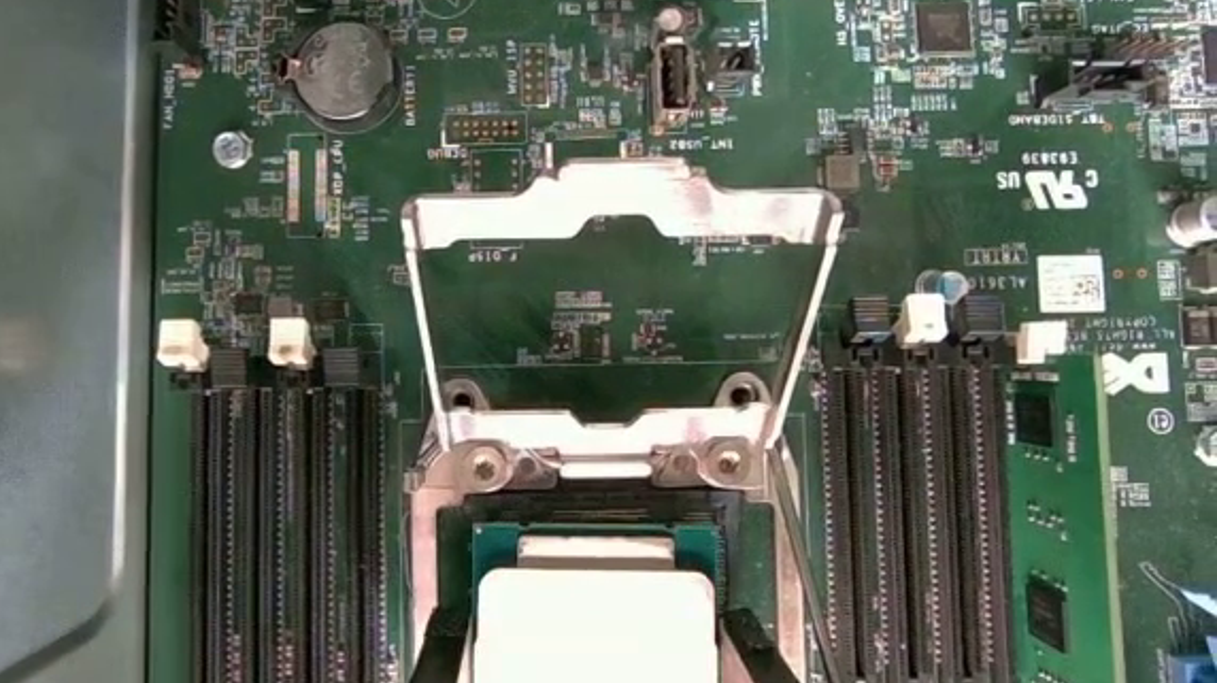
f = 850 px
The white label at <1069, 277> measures 13 mm across.
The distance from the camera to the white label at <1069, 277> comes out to 167 mm.
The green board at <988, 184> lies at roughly 169 mm from the camera.
